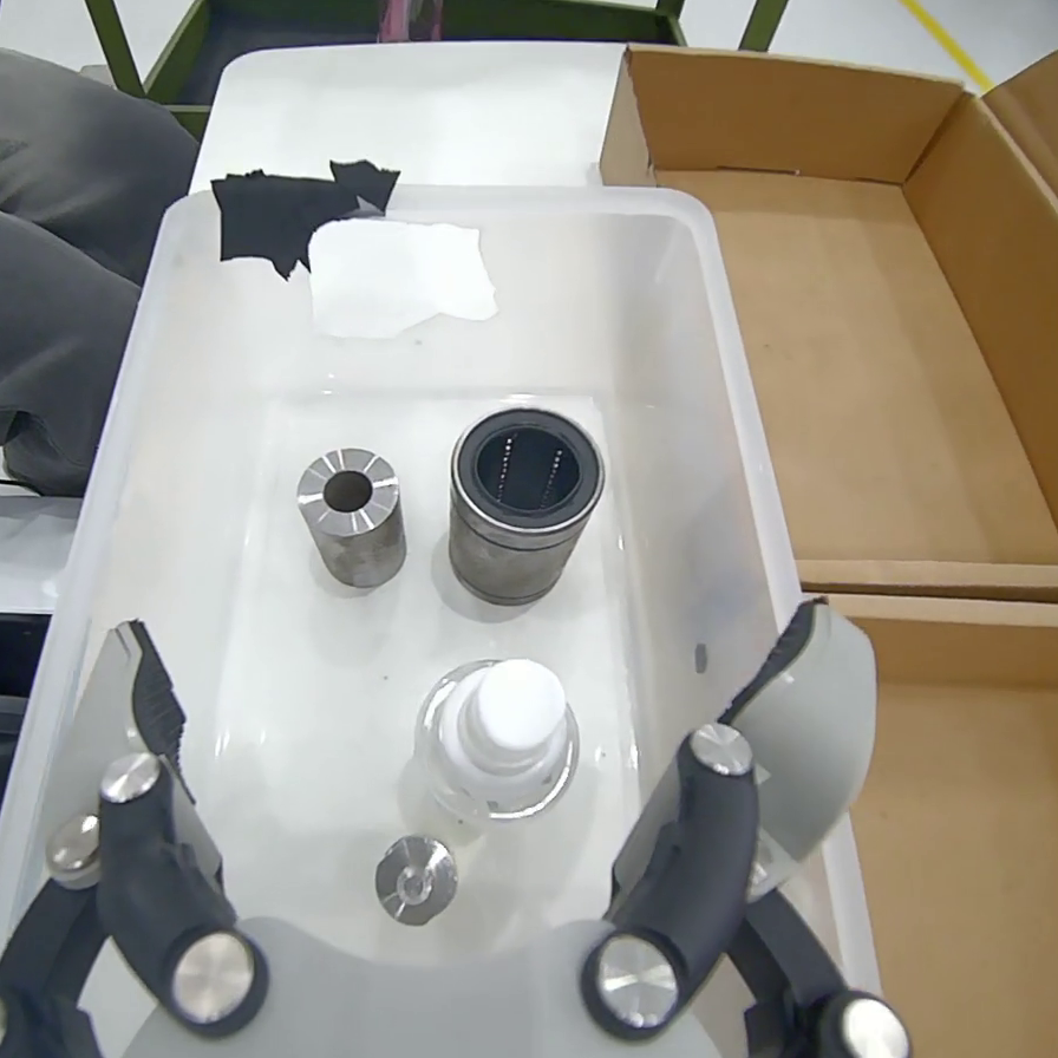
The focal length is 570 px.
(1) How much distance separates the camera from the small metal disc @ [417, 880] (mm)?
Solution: Maybe 165 mm.
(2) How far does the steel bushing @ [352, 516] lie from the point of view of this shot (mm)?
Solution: Somewhere near 208 mm.
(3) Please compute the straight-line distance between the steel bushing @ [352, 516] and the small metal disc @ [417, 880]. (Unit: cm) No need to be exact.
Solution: It's about 12 cm.
